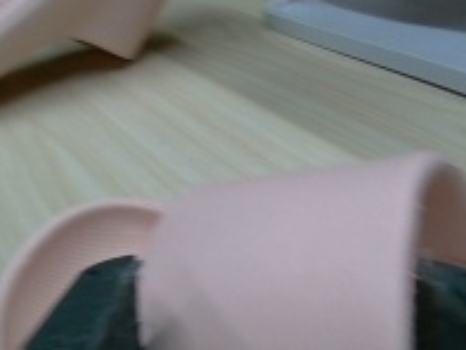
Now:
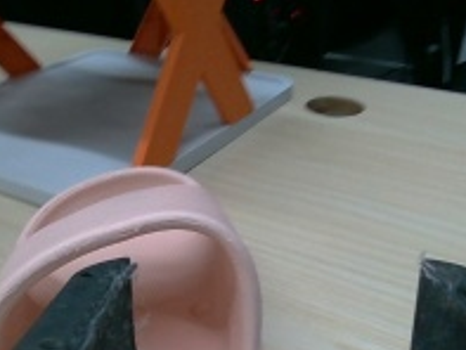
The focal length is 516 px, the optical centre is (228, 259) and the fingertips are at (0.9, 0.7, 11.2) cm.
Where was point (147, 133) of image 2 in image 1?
out of view
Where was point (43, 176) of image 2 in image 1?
[448, 57]
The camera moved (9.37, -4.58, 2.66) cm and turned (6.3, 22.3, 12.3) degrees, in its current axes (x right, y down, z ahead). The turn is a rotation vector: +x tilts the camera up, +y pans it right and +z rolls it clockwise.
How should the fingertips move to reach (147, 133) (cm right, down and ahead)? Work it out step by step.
In image 1: out of view, so can't triangulate
Depth ≈ 29.8 cm
Right of the camera = (x - centre x) · depth / focal length = (147 - 228) · 29.8 / 516 = -4.7 cm
Down from the camera = (y - centre y) · depth / focal length = (133 - 259) · 29.8 / 516 = -7.3 cm
From the fingertips = (right, down, depth) - fingertips = (-4.7, -7.3, 29.8) - (0.9, 0.7, 11.2) = (-5.6, -8.0, 18.6) cm
Would closing now pinch that exact spot? no
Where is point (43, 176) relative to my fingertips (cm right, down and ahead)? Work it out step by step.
In image 1: (448, 57)
Lens distortion: small
Without the rotation = (448, 57) rotated by (-6.3, -22.3, -12.3) degrees = (196, 114)
Shift in x = 196 - 43 = 153 px
Pixels from centre = 196 - 228 = -32 px
Depth = (focal length · move right - pixels from centre · move ahead) / shift = (516 · 9.37 - (-32) · 2.66) / 153 = (4834.92 - (-85.12)) / 153 = 4920.04 / 153 = 32.2 cm
Right of the camera = (x - centre x) · depth / focal length = (43 - 228) · 32.2 / 516 = -11.5 cm
Down from the camera = (y - centre y) · depth / focal length = (176 - 259) · 32.2 / 516 = -5.2 cm
From the fingertips = (right, down, depth) - fingertips = (-11.5, -5.2, 32.2) - (0.9, 0.7, 11.2) = (-12.4, -5.9, 21.0) cm
Would closing now pinch that exact spot? no
